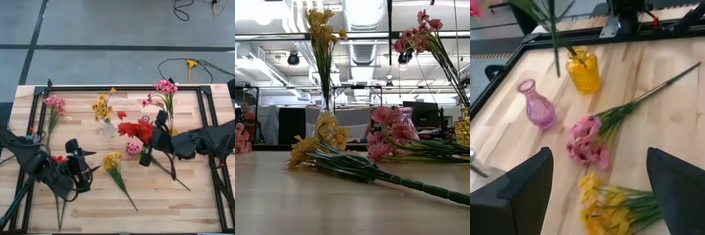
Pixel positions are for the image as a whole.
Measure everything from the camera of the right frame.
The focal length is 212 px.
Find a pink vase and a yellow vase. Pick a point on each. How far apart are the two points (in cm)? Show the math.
Pink vase: pixel (537, 105), depth ~ 43.2 cm
Yellow vase: pixel (583, 68), depth ~ 46.7 cm
Gap across the image ~ 12.6 cm
Depth gap = 46.7 - 43.2 = 3.5 cm
Straight-line distance = sqrt(gap across the image**2 + depth gap**2) = sqrt(12.6**2 + 3.5**2) = 13.1 cm
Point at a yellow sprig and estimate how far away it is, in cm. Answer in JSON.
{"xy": [606, 206], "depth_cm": 29.6}
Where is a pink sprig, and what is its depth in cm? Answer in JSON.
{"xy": [589, 140], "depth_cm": 34.7}
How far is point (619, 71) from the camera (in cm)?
53.6
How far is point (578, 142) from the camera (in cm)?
36.7
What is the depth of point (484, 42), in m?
3.131
